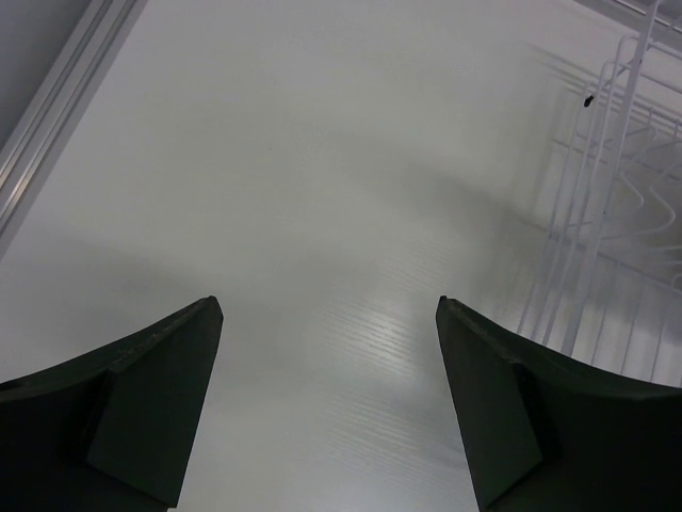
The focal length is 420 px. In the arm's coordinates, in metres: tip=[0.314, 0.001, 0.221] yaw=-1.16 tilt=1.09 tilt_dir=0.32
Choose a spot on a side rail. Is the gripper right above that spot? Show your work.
Side rail: pixel (53, 117)
Where the gripper would land: (295, 330)
Error right in the picture ≈ -0.212 m
Error up in the picture ≈ 0.180 m
Picture right, in the arm's axes = (cos(yaw), sin(yaw)) = (cos(-1.16), sin(-1.16)) = (0.399, -0.917)
Picture up, in the arm's axes = (-sin(yaw), cos(yaw)) = (0.917, 0.399)
Move = error right × picture right + error up × picture up = -0.212 × (0.399, -0.917) + 0.180 × (0.917, 0.399) = (0.080, 0.266) m
New position = tip + move = (0.314, 0.001) + (0.080, 0.266) = (0.394, 0.267) m
Length of the move = √(0.080² + 0.266²) = 0.278 m
Lined up (within 0.02 m)? 0.278 ≥ 0.02, so no
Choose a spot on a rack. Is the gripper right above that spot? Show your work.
Rack: pixel (607, 267)
Where the gripper would land: (295, 330)
Error right in the picture ≈ 0.301 m
Error up in the picture ≈ 0.058 m
Picture right, in the arm's axes = (cos(yaw), sin(yaw)) = (cos(-1.16), sin(-1.16)) = (0.399, -0.917)
Picture up, in the arm's axes = (-sin(yaw), cos(yaw)) = (0.917, 0.399)
Move = error right × picture right + error up × picture up = 0.301 × (0.399, -0.917) + 0.058 × (0.917, 0.399) = (0.173, -0.253) m
New position = tip + move = (0.314, 0.001) + (0.173, -0.253) = (0.487, -0.252) m
Length of the move = √(0.173² + (-0.253)²) = 0.306 m
Lined up (within 0.02 m)? 0.306 ≥ 0.02, so no
